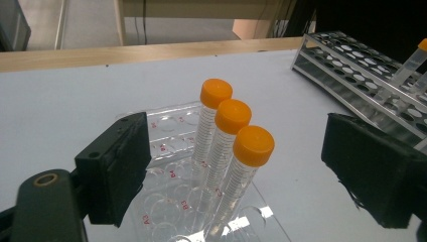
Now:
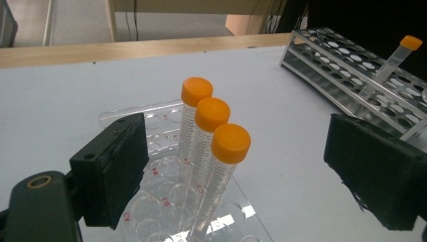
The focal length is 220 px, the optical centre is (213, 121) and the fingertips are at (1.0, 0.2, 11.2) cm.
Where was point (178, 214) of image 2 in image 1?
[193, 217]
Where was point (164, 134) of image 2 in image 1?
[180, 136]
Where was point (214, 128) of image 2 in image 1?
[236, 130]
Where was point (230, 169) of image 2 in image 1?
[251, 172]
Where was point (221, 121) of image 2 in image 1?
[242, 123]
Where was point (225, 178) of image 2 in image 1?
[245, 182]
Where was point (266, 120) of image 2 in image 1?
[279, 123]
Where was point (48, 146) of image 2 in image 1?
[62, 147]
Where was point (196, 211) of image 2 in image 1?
[212, 215]
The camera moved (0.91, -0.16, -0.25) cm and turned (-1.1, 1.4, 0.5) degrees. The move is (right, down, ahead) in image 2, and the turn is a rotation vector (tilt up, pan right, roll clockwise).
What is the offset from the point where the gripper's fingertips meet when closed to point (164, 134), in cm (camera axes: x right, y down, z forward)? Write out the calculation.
In image 1: (180, 136)
Lens distortion: small
Without the rotation = (180, 136) rotated by (1.1, -1.4, -0.5) degrees = (175, 132)
Shift in x = 175 - 164 = 11 px
Pixels from centre = 175 - 213 = -38 px
Depth = (focal length * move right - pixels from centre * move ahead) / shift = (220 * 0.91 - (-38) * (-0.25)) / 11 = (200.2 - 9.5) / 11 = 190.7 / 11 = 17.3 cm
Right of the camera = (x - centre x) * depth / focal length = (164 - 213) * 17.3 / 220 = -3.9 cm
Down from the camera = (y - centre y) * depth / focal length = (134 - 121) * 17.3 / 220 = 1.0 cm
Offset = (right, down, depth) - fingertips = (-3.9, 1.0, 17.3) - (1.0, 0.2, 11.2) = (-4.9, 0.8, 6.1) cm
Is that point where the fingertips would close? no
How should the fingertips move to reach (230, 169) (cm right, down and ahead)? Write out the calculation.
In image 1: (251, 172)
Lens distortion: small
Without the rotation = (251, 172) rotated by (1.1, -1.4, -0.5) degrees = (246, 167)
Shift in x = 246 - 230 = 16 px
Pixels from centre = 246 - 213 = 33 px
Depth = (focal length * move right - pixels from centre * move ahead) / shift = (220 * 0.91 - 33 * (-0.25)) / 16 = (200.2 - (-8.25)) / 16 = 208.45 / 16 = 13.0 cm
Right of the camera = (x - centre x) * depth / focal length = (230 - 213) * 13.0 / 220 = 1.0 cm
Down from the camera = (y - centre y) * depth / focal length = (169 - 121) * 13.0 / 220 = 2.8 cm
Offset = (right, down, depth) - fingertips = (1.0, 2.8, 13.0) - (1.0, 0.2, 11.2) = (0.0, 2.6, 1.8) cm
Is that point where the fingertips would close? no
